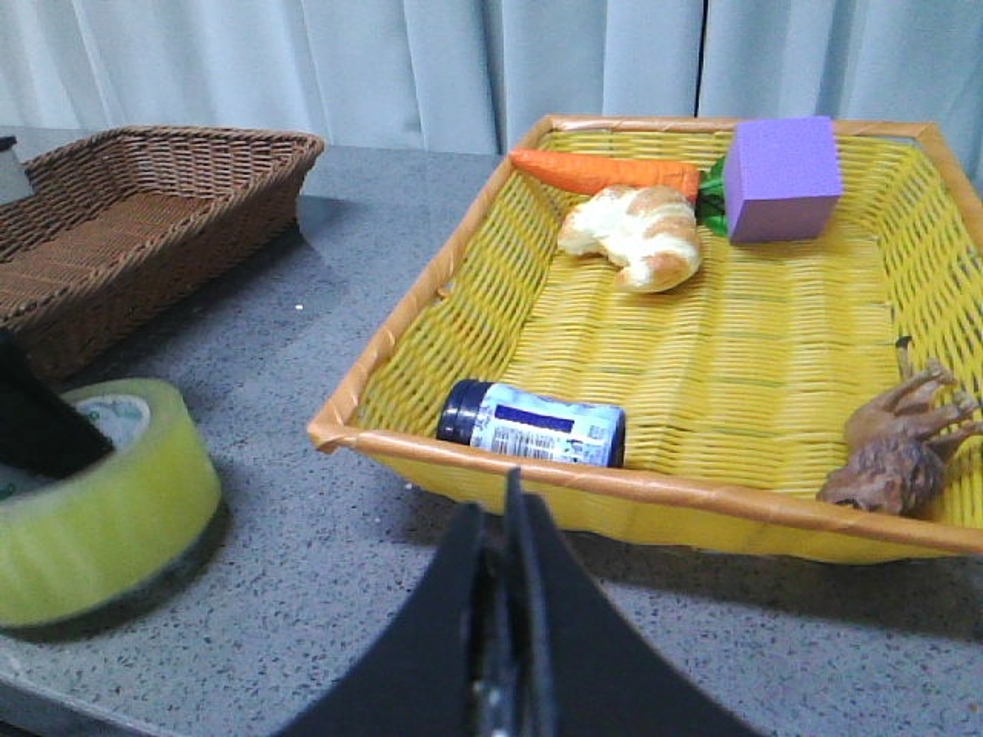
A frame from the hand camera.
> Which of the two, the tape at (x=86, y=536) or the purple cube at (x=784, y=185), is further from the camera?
The purple cube is the more distant one.
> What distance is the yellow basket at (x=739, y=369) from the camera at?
Roughly 16.6 inches from the viewpoint.
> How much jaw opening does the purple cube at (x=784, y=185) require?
It measures about 2.9 inches.
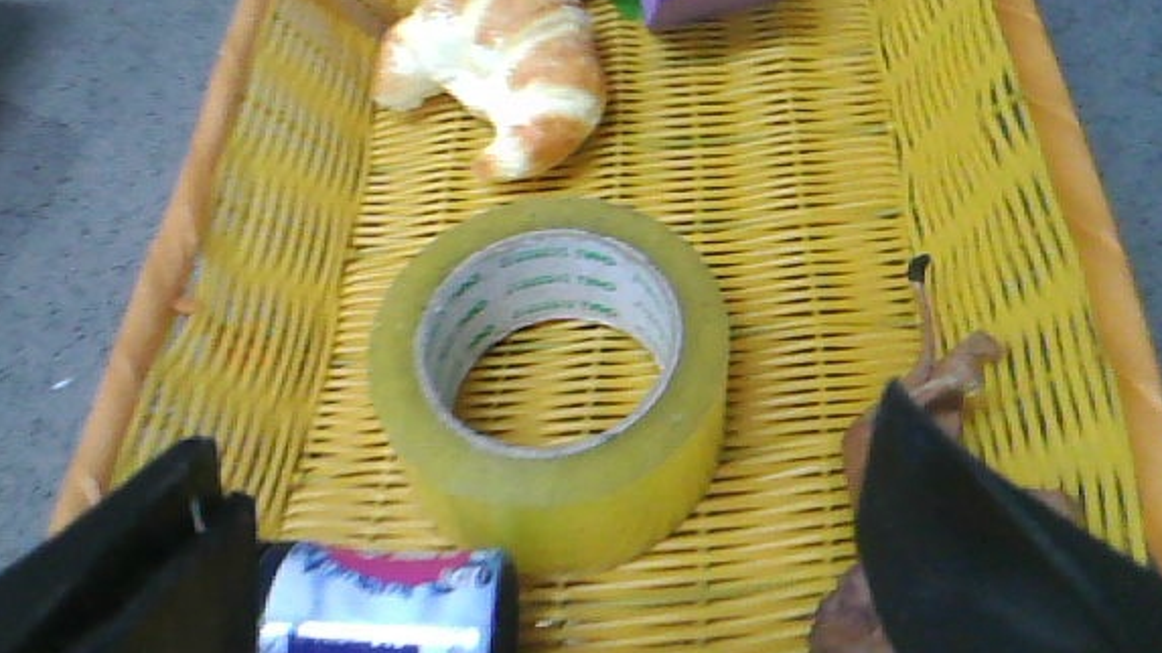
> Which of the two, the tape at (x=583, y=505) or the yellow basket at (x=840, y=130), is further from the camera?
The yellow basket is the more distant one.
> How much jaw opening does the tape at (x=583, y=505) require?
It measures about 4.1 inches.
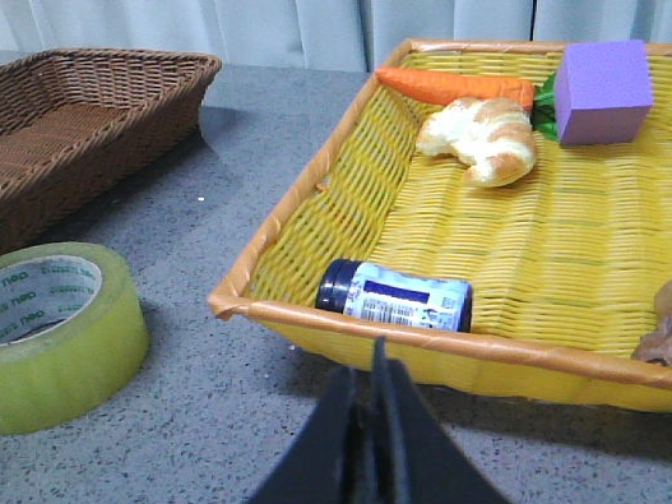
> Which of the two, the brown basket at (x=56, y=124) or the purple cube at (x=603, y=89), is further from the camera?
The brown basket is the more distant one.
